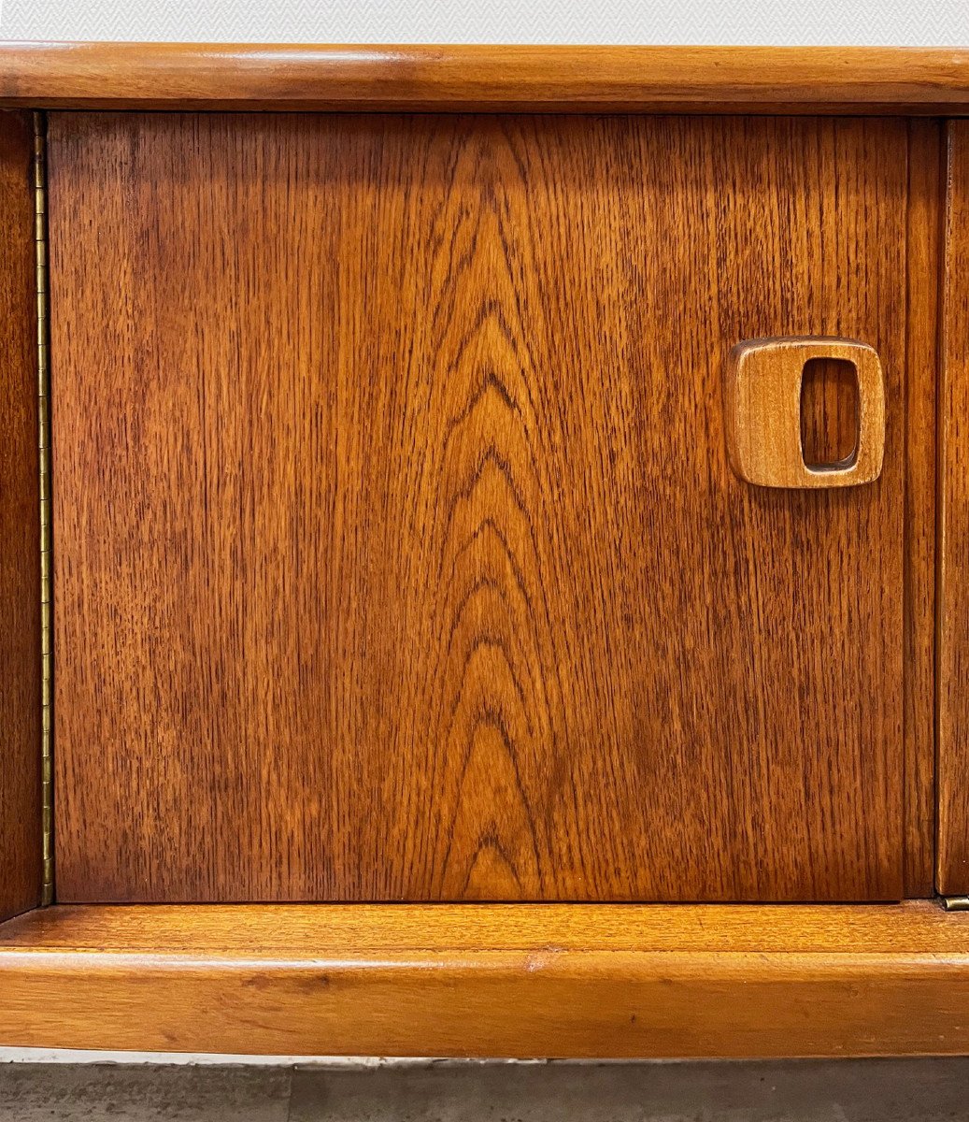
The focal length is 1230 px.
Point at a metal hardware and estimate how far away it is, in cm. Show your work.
Location: (45, 487)
Edges: (39, 117), (50, 902)
Size in the image = √((50 − 39)² + (902 − 117)²) = 785 px
Physical size ≈ 37.5 cm
Distance = focal length × physical size / size in the image = 1230 × 37.5 / 785 = 58.8 cm
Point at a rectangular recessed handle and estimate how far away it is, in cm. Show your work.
Location: (782, 411)
Edges: (726, 392), (884, 438)
Size in the image = √((884 − 726)² + (438 − 392)²) = 165 px
Physical size ≈ 7.7 cm
Distance = focal length × physical size / size in the image = 1230 × 7.7 / 165 = 57.4 cm
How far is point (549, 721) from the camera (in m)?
0.599
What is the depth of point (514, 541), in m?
0.594
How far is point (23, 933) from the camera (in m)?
0.578
